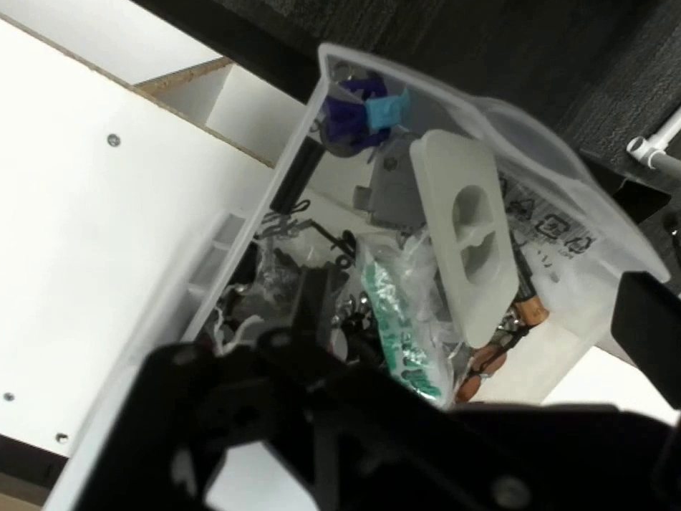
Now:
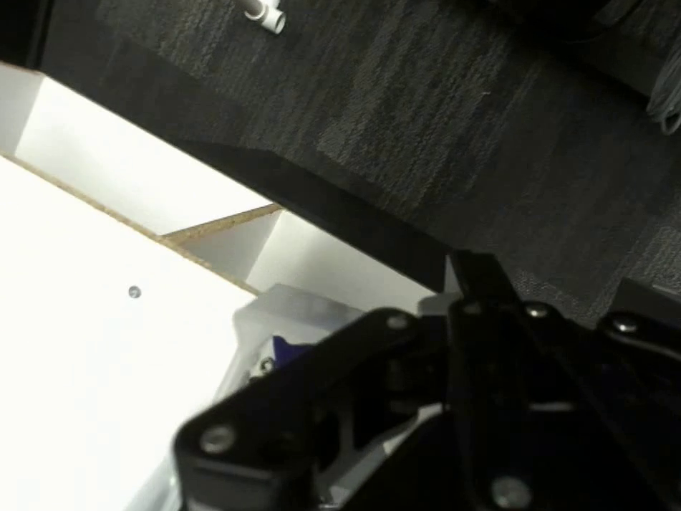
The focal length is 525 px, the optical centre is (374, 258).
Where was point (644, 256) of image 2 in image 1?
[576, 120]
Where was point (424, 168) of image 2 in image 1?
[371, 24]
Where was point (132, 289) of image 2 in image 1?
[110, 137]
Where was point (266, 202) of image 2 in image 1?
[218, 55]
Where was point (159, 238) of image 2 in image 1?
[132, 87]
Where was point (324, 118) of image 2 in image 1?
out of view
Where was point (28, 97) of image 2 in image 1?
out of view
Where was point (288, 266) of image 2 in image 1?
[241, 122]
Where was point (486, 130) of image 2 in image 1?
out of view
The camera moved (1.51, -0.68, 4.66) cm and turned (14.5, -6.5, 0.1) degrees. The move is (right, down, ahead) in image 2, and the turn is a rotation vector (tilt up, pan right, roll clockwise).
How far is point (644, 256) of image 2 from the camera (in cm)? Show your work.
In image 1: (576, 120)
Lens distortion: small
With the camera's turn undone = (576, 120) rotated by (-14.5, 6.5, -0.1) degrees = (639, 252)
Shift in x = 639 − 644 = -5 px, too small to triangulate
Estimated depth ≈ 106.4 cm
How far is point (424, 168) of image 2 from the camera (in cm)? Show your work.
In image 1: (371, 24)
Lens distortion: small
With the camera's turn undone = (371, 24) rotated by (-14.5, 6.5, -0.1) degrees = (429, 169)
Shift in x = 429 − 424 = 5 px, too small to triangulate
Estimated depth ≈ 106.1 cm
